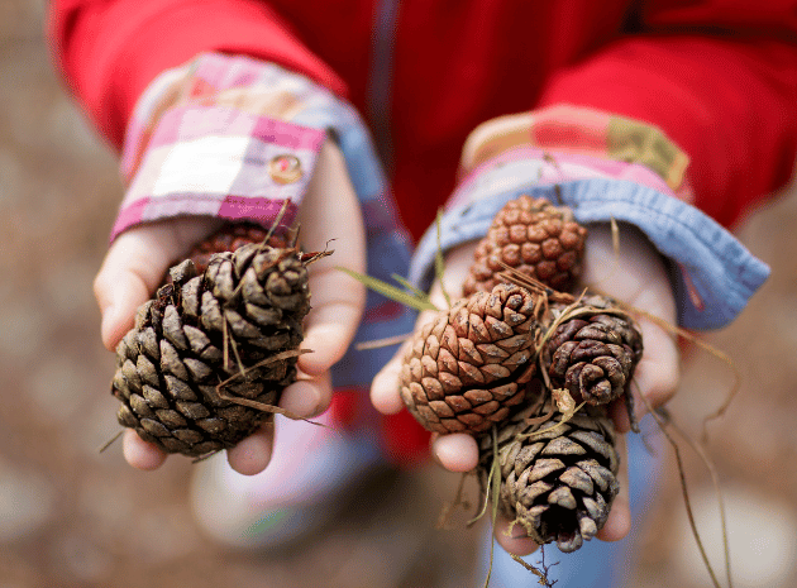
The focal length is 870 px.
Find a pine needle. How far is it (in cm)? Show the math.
Pixel: (390, 291)
Edge pixels: (335, 266), (435, 310)
Span in pixels = √((435 − 335)² + (310 − 266)²) = 109 px
Actual span ≈ 3.5 cm
Depth = focal length × actual span ÷ span in pixels = 870 × 3.5 ÷ 109 = 27.9 cm
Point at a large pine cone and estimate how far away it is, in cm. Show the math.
Pixel: (213, 350)
Edge pixels: (142, 436), (294, 249)
Span in pixels = √((294 − 142)² + (436 − 249)²) = 241 px
Actual span ≈ 6.7 cm
Depth = focal length × actual span ÷ span in pixels = 870 × 6.7 ÷ 241 = 24.2 cm
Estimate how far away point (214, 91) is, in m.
0.295
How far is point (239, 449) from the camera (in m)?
0.259
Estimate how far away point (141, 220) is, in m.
0.264
